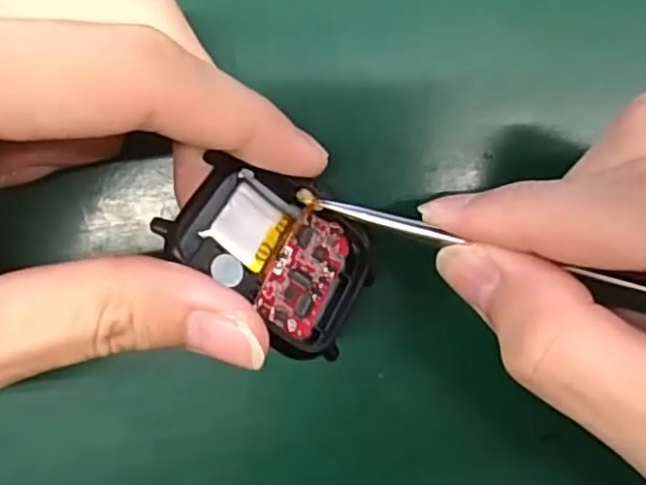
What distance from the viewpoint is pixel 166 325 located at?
126 millimetres

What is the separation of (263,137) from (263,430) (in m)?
0.080

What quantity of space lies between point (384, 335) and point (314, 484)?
0.143ft

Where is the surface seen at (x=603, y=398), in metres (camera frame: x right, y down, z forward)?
(0.051, 0.028, 0.119)

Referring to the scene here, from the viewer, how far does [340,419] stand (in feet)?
0.562

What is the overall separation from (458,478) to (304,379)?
0.160ft

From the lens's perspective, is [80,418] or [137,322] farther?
[80,418]

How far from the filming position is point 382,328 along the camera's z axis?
171 millimetres

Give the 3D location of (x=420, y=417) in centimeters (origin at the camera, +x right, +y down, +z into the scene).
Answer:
(2.6, 4.6, 17.2)

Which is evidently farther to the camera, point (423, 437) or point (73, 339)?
point (423, 437)

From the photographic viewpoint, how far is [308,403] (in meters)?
0.171

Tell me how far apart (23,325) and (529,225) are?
3.84 inches

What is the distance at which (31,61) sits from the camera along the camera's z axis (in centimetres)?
10.4

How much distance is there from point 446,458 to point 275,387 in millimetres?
49

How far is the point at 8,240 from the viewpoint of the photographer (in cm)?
17.0

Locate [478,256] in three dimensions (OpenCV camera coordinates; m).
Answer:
(0.033, 0.003, 0.138)

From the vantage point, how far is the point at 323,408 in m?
0.171

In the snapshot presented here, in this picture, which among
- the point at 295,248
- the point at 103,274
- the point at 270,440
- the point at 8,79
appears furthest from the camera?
the point at 270,440

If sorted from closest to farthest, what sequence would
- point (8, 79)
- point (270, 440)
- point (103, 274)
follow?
point (8, 79) < point (103, 274) < point (270, 440)

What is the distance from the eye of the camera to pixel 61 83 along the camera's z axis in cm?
10.7

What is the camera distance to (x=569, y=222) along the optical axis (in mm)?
122

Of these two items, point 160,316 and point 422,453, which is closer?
point 160,316

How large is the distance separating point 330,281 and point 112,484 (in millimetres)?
79
